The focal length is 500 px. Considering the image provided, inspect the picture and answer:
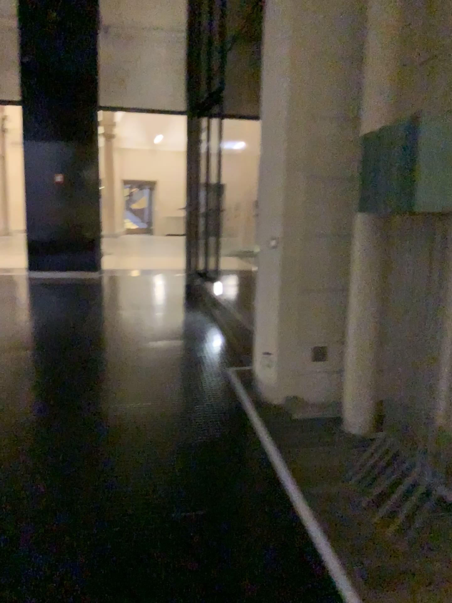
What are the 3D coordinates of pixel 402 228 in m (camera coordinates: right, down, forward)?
(1.03, -0.39, 2.92)

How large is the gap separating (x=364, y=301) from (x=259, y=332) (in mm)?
1024

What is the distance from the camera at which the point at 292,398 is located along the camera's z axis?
3.71 metres

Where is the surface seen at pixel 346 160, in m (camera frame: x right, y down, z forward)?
(0.78, -0.87, 3.22)

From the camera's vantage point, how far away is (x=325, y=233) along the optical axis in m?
3.59

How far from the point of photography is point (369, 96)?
3465mm

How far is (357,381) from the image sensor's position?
10.2 feet

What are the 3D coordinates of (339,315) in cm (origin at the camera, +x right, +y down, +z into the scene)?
(82, 15, 362)

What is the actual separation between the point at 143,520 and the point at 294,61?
2.97 meters

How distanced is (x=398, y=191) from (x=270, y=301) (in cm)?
157

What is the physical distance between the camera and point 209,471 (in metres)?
2.54

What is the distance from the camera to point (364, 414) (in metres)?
3.18

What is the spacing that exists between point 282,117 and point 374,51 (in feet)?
2.55

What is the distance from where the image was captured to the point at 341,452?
295cm

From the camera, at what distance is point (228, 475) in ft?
8.20

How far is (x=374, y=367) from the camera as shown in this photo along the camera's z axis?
119 inches

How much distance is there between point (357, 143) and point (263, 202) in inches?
30.5

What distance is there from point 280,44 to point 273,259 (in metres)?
1.45
